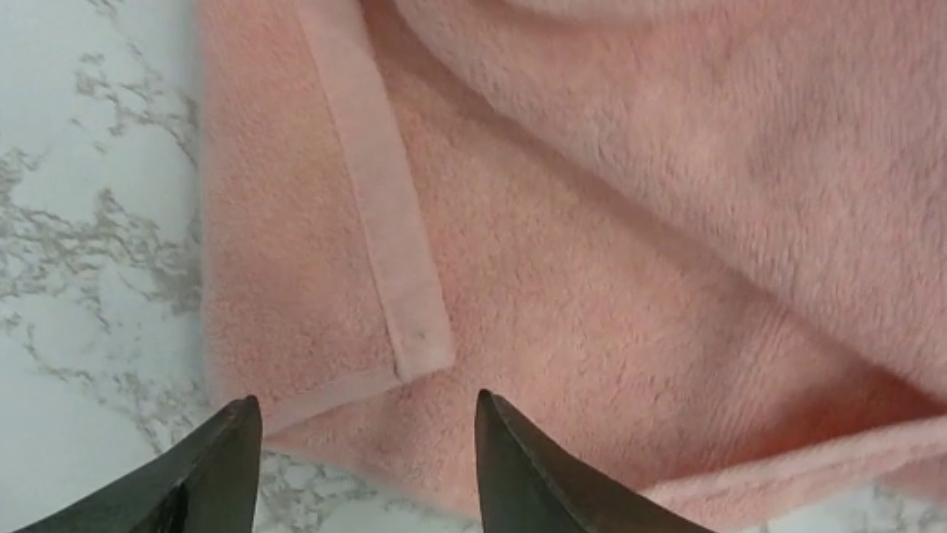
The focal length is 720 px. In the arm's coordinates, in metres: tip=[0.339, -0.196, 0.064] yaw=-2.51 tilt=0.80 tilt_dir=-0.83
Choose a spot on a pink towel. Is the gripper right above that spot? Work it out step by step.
Pink towel: pixel (588, 152)
Where the gripper would land: (388, 377)
Offset right in the picture ≈ 0.049 m
Offset up in the picture ≈ 0.057 m
Picture right, in the arm's axes = (cos(yaw), sin(yaw)) = (cos(-2.51), sin(-2.51)) = (-0.807, -0.590)
Picture up, in the arm's axes = (-sin(yaw), cos(yaw)) = (0.590, -0.807)
Move = offset right × picture right + offset up × picture up = 0.049 × (-0.807, -0.590) + 0.057 × (0.590, -0.807) = (-0.006, -0.075) m
Goal = tip + move = (0.339, -0.196) + (-0.006, -0.075) = (0.333, -0.271) m
Length of the move = √((-0.006)² + (-0.075)²) = 0.075 m
Lined up (within 0.02 m)? 0.075 ≥ 0.02, so no
